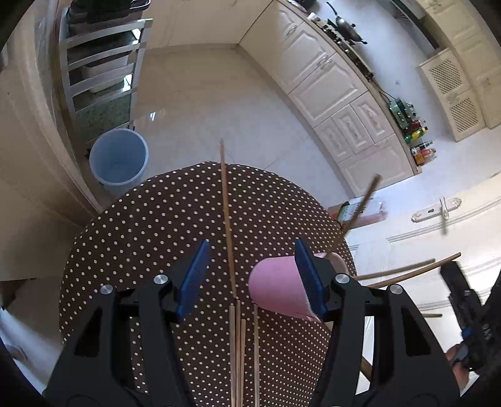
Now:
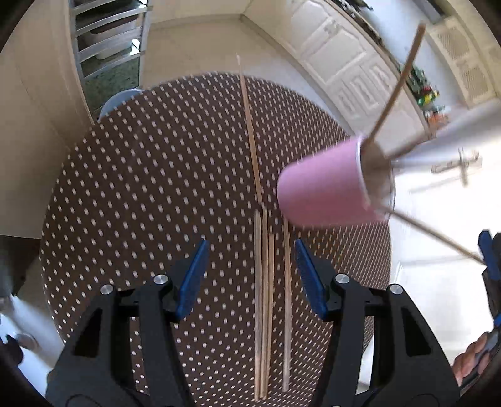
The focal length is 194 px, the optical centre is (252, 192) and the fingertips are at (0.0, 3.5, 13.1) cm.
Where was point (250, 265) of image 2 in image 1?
[226, 340]
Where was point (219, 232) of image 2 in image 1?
[201, 307]
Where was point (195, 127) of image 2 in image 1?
[179, 222]
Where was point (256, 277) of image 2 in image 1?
[231, 348]
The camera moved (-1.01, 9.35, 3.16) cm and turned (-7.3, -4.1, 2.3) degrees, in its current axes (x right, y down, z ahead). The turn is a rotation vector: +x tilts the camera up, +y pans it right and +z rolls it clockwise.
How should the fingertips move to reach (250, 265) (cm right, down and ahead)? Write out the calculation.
Match in image 1: (226, 340)
Lens distortion: too large to triangulate
Depth: about 19.4 cm
Right of the camera: about -0.1 cm
Down from the camera: about 7.7 cm
Offset = (right, down, depth) - fingertips = (-0.1, 7.7, 19.4) - (0.0, 3.5, 13.1) = (-0.1, 4.2, 6.3) cm
Between the fingers? no
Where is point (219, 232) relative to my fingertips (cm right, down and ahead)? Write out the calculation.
Match in image 1: (201, 307)
Lens distortion: too large to triangulate
Depth: about 18.7 cm
Right of the camera = (x - centre x) * depth / focal length = (219 - 252) * 18.7 / 194 = -3.2 cm
Down from the camera = (y - centre y) * depth / focal length = (232 - 192) * 18.7 / 194 = 3.9 cm
Offset = (right, down, depth) - fingertips = (-3.2, 3.9, 18.7) - (0.0, 3.5, 13.1) = (-3.2, 0.4, 5.6) cm
Between the fingers? no
